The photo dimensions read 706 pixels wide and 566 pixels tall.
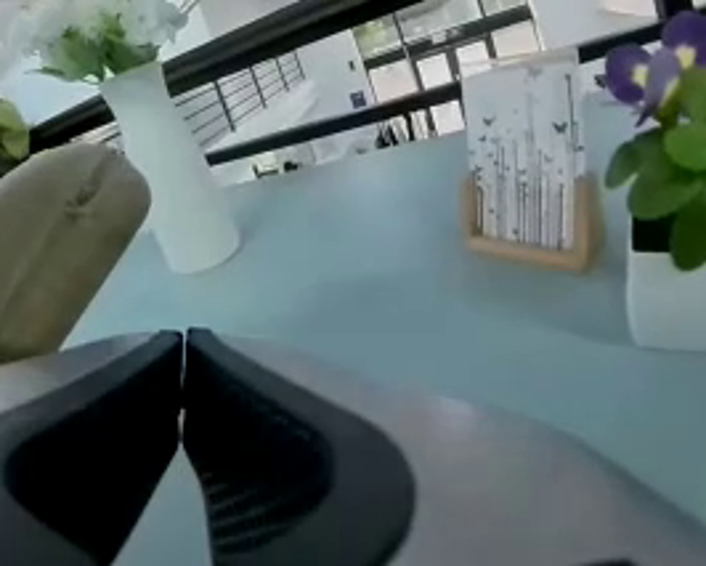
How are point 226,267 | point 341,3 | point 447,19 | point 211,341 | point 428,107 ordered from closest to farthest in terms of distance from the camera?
point 211,341
point 226,267
point 341,3
point 428,107
point 447,19

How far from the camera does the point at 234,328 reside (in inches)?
13.49

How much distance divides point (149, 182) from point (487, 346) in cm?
34.4

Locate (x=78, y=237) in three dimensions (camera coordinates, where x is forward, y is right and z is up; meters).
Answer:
(0.118, -0.093, 0.010)

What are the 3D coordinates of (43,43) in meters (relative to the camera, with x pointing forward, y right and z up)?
(0.240, -0.270, 0.204)

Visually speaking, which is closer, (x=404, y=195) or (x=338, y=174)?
(x=404, y=195)

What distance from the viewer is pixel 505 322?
28.5cm

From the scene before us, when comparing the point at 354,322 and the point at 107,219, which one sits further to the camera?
the point at 354,322

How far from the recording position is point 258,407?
8.6cm

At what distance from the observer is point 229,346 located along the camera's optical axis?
0.103 metres

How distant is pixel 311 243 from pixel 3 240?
1.120 feet

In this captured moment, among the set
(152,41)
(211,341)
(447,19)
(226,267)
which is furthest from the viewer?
(447,19)

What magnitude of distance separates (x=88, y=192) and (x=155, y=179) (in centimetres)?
29.8

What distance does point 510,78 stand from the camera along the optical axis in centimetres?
27.8

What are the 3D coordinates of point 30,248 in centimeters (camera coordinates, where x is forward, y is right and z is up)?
(10.8, -10.6, 0.4)

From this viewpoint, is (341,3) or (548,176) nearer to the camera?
(548,176)

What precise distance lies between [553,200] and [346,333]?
173 mm

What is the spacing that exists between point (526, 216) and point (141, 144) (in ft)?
1.187

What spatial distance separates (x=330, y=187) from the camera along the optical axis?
54.5 centimetres

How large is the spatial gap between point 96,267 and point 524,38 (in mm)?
6757

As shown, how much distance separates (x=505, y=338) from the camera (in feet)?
0.899

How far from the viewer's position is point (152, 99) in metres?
0.344

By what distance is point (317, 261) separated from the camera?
0.403 metres
